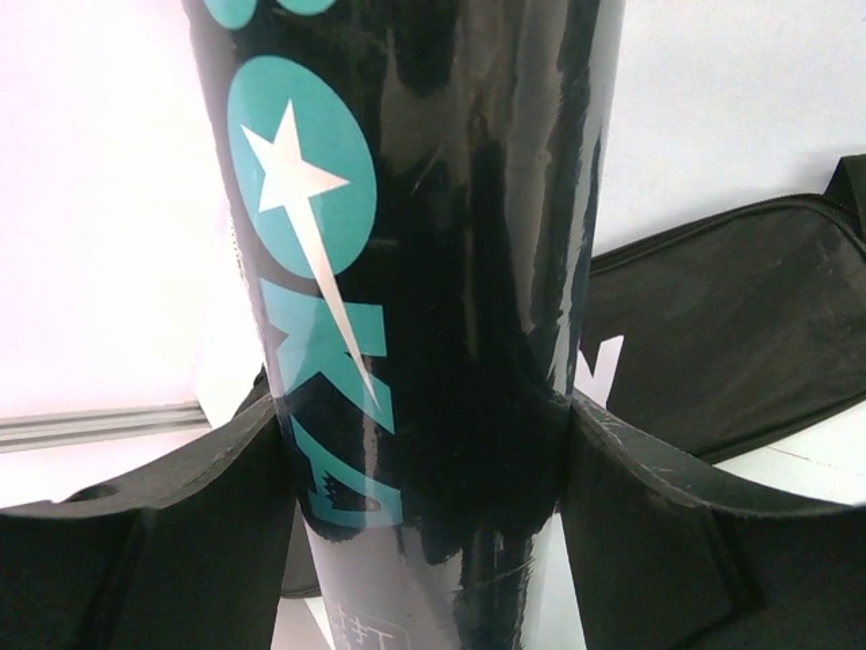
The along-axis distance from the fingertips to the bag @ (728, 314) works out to 7.9 cm.
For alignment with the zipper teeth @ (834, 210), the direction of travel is right.
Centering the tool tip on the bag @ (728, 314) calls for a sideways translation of 13.8 cm to the right.
